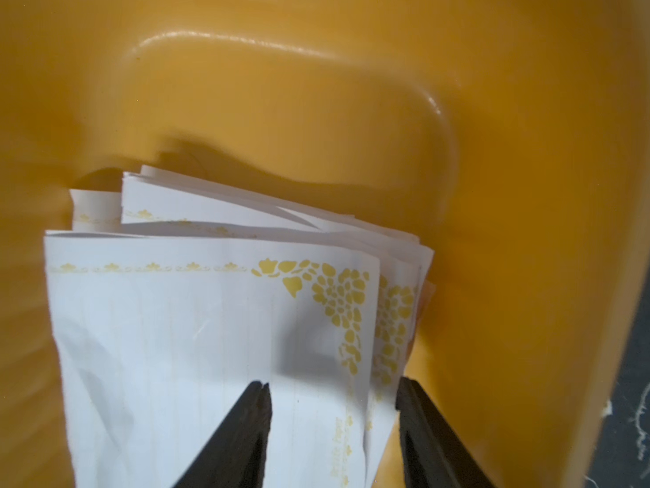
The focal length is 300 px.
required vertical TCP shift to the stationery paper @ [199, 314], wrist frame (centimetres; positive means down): -2.0
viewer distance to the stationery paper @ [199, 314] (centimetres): 9.7
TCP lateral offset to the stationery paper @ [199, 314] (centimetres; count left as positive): +4.5
